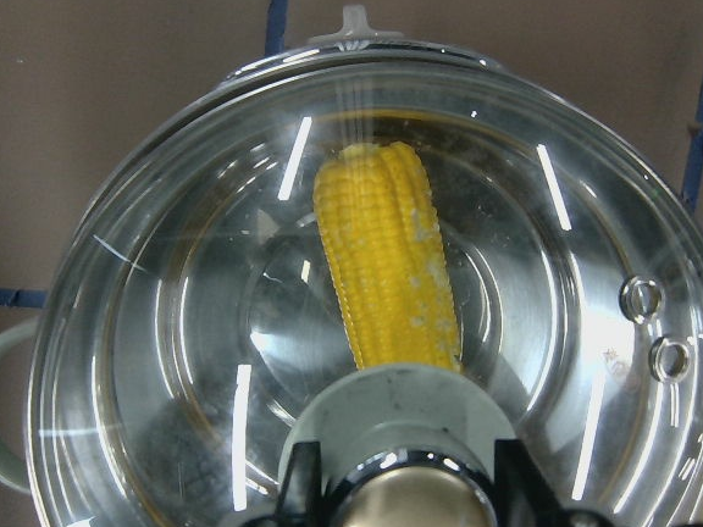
Operator: Let me know the depth of the knob near (413, 519).
Options: 28.7 cm | 13.3 cm
Robot: 13.3 cm
Operator: Let me know the depth of the spot at pixel (584, 71).
Options: 30.4 cm | 14.6 cm
Robot: 30.4 cm
Operator: Let me know the depth of the spot at pixel (36, 238).
Options: 32.0 cm | 50.7 cm | 20.2 cm | 80.3 cm
Robot: 32.0 cm
Operator: Let me know the depth of the spot at pixel (453, 361).
Options: 90.4 cm | 47.1 cm | 24.6 cm | 173.4 cm
Robot: 24.6 cm
Operator: Let me know the depth of the spot at pixel (50, 175).
Options: 31.4 cm | 16.5 cm
Robot: 31.4 cm
Operator: Let me know the depth of the spot at pixel (44, 516).
Options: 53.9 cm | 19.1 cm | 27.0 cm | 38.1 cm
Robot: 19.1 cm
